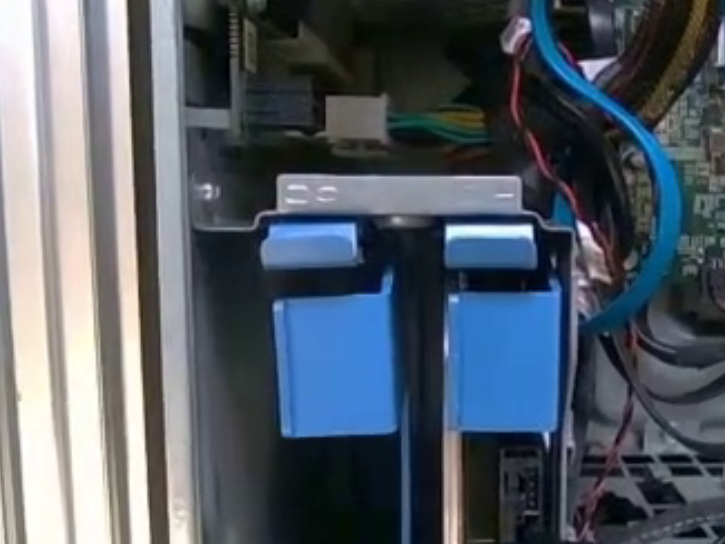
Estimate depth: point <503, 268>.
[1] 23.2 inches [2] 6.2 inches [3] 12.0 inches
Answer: 2
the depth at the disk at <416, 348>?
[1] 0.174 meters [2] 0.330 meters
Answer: 1
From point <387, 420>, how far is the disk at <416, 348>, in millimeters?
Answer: 17 millimeters.
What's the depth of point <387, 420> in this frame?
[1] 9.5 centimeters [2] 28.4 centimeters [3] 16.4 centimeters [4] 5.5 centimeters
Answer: 3
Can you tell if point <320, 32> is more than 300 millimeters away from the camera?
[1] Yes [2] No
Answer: 2
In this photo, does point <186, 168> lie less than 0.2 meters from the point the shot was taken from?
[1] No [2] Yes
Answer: 2
